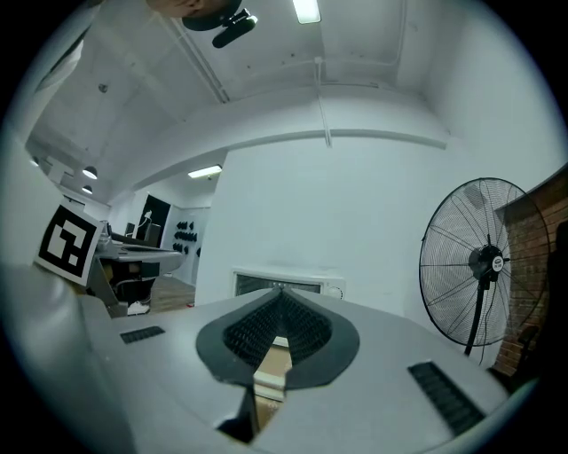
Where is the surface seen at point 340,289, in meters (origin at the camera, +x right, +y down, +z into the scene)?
(0.179, 0.207, 0.383)

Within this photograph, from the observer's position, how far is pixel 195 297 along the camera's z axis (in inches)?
36.64

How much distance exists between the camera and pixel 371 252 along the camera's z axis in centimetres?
71.2

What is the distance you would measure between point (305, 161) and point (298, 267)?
787mm

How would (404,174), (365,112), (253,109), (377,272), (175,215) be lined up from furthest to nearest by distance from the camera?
(175,215)
(253,109)
(365,112)
(404,174)
(377,272)

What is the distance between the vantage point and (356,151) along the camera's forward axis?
903 millimetres

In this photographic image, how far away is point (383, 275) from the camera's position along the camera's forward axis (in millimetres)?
658

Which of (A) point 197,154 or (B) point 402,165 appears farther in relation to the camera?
(A) point 197,154

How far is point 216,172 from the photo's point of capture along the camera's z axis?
2.925 meters

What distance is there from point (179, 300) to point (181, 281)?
69.24 inches

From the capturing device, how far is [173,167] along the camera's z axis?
1.571 meters

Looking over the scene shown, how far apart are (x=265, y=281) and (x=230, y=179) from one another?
998 mm

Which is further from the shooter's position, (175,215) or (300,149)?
(175,215)

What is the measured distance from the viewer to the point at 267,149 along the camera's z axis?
1134mm

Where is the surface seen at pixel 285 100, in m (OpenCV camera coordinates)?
(0.017, -1.479, 1.257)

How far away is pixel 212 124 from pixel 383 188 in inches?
86.17

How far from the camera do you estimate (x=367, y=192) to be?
0.804 metres

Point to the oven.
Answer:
(288, 285)
